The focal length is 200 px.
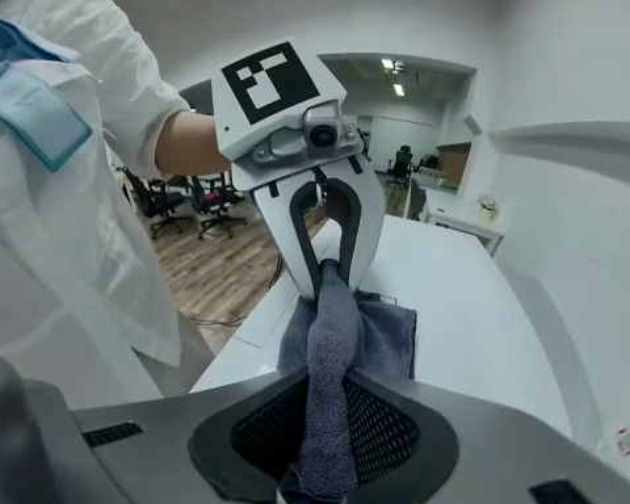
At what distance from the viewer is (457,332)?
0.150 meters

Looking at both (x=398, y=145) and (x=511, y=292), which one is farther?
(x=398, y=145)

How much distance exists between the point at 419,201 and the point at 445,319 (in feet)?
7.991

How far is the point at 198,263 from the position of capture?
6.007 ft

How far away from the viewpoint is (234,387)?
0.239 ft

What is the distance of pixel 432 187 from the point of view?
221.7 cm

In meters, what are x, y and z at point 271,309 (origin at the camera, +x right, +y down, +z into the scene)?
(-0.041, 0.052, 0.175)

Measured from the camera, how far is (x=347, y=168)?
0.146 m

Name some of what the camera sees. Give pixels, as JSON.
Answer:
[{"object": "cloth", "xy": [328, 365]}]

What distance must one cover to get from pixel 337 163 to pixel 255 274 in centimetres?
172.1

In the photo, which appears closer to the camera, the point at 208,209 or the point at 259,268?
the point at 259,268

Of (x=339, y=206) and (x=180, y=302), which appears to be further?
(x=180, y=302)

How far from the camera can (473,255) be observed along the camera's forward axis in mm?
276

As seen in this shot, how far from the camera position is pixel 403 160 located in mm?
4868

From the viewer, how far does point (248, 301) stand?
4.793 feet

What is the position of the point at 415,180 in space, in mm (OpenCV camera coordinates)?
(1356, -1005, 2471)

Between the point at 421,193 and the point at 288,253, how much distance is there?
2.427 metres
